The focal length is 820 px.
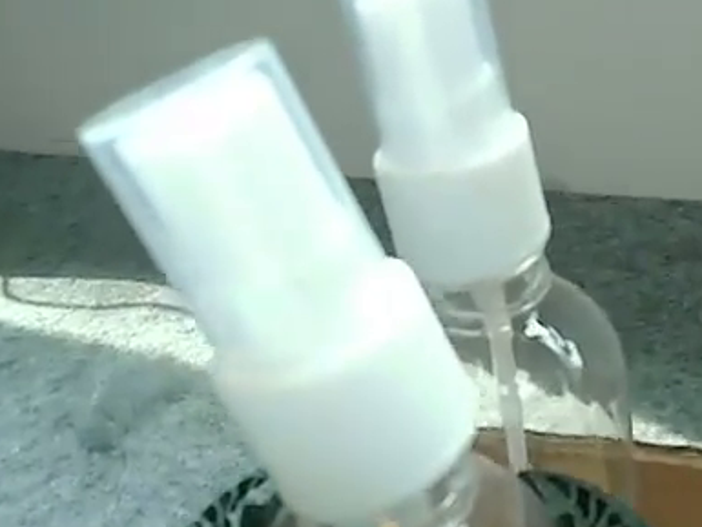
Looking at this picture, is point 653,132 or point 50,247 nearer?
point 653,132

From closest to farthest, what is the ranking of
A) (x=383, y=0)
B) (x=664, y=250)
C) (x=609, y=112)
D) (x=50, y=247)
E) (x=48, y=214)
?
(x=383, y=0) → (x=664, y=250) → (x=609, y=112) → (x=50, y=247) → (x=48, y=214)

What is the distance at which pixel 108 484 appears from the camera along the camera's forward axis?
256mm

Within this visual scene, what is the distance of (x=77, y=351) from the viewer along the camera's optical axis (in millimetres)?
322

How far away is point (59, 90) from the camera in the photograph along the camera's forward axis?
0.465m

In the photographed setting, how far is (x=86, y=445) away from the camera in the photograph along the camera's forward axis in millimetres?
274

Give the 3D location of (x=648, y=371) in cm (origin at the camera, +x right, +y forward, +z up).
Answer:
(9.0, 24.1, -3.3)

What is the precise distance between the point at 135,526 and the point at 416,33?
187 mm

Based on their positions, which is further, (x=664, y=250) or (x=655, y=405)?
(x=664, y=250)

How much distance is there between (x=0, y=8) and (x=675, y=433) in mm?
393

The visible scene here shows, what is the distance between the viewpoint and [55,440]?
11.00 inches

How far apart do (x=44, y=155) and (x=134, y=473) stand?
0.289 meters

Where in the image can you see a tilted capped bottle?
(329, 409)

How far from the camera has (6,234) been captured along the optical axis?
1.381 ft

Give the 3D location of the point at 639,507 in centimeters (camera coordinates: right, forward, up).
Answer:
(6.3, 17.2, -5.4)

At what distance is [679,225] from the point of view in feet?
0.990

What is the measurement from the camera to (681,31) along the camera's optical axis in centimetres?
28.5

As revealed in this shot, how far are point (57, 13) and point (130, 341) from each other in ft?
0.653
